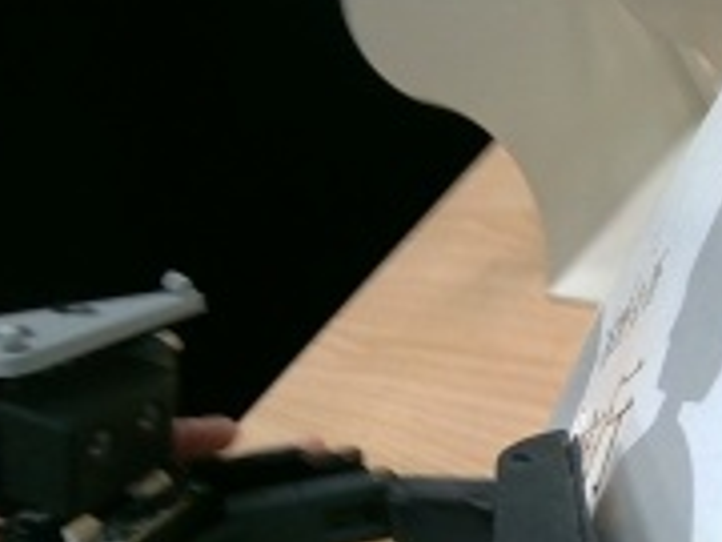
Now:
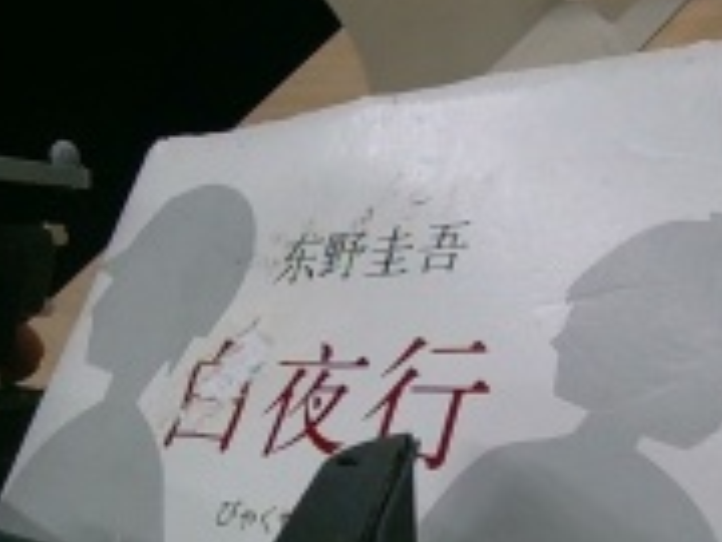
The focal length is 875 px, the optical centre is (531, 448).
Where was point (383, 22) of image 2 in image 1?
[545, 159]
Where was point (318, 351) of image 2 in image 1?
hidden
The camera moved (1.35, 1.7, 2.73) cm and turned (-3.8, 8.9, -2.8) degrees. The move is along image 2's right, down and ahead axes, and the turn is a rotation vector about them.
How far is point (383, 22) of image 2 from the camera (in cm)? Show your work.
Same point in image 1: (545, 159)
Lens distortion: small
Corrected for the turn = (545, 159) rotated by (3.8, -8.9, 2.8) degrees = (423, 88)
Parallax in y = 88 − 22 = 66 px
Pixels from centre = 88 − 448 = -360 px
Depth = (focal length × move down − pixels from centre × move ahead) ÷ parallax = (875 × 1.7 − (-360) × 2.73) ÷ 66 = (1487.5 − (-982.8)) ÷ 66 = 2470.3 ÷ 66 = 37.4 cm
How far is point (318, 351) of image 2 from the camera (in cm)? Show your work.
Same point in image 1: hidden, so can't triangulate
Estimated depth ≈ 14.3 cm
